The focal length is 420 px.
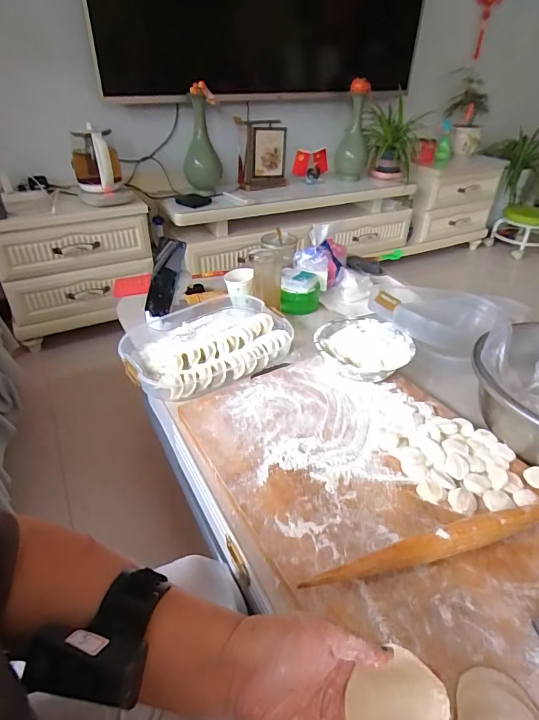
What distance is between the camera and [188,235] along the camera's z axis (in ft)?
5.583

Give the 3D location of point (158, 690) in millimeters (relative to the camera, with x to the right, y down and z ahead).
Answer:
(-74, 220, 280)

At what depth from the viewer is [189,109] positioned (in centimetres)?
161.7

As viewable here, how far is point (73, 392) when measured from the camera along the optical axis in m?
1.575

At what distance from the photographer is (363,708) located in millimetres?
282

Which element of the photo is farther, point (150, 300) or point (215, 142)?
point (215, 142)

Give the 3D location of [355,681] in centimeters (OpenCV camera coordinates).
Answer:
(6.0, 22.4, 29.4)

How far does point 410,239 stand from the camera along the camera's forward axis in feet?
7.470

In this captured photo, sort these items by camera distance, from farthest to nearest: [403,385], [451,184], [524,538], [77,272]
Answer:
[451,184] > [77,272] > [403,385] > [524,538]

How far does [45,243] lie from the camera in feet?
4.633

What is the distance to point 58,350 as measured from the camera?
1.642m

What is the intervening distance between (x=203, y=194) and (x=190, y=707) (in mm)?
1765

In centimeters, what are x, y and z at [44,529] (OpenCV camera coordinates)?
(-17.3, 13.0, 32.3)

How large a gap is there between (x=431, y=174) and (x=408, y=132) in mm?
276

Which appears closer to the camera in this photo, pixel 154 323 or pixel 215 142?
pixel 154 323

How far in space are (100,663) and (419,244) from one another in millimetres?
2407

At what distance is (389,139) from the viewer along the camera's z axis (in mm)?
1945

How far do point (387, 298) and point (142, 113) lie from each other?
53.56 inches

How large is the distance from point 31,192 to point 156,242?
47.5 centimetres

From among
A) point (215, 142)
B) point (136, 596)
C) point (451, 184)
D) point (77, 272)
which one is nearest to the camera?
point (136, 596)

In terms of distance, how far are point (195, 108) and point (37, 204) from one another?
69.0 cm

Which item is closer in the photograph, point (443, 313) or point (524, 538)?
point (524, 538)

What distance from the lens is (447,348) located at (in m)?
0.738
